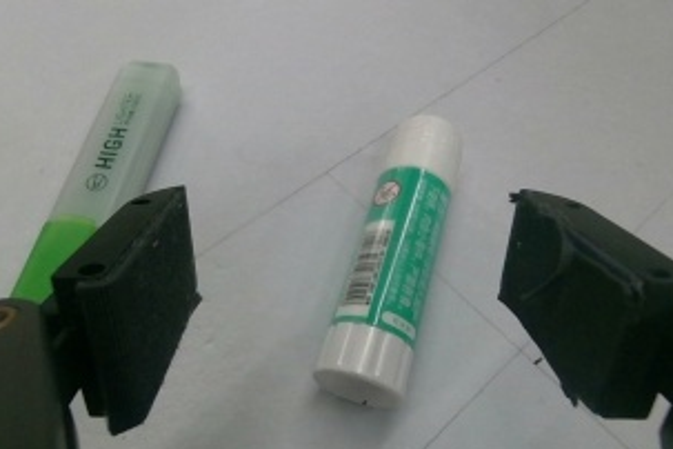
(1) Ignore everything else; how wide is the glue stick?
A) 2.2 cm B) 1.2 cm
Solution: A
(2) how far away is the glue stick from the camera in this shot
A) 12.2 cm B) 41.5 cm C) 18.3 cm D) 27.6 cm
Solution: A
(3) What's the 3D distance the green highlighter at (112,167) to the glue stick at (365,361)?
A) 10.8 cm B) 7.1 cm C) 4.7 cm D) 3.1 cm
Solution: A
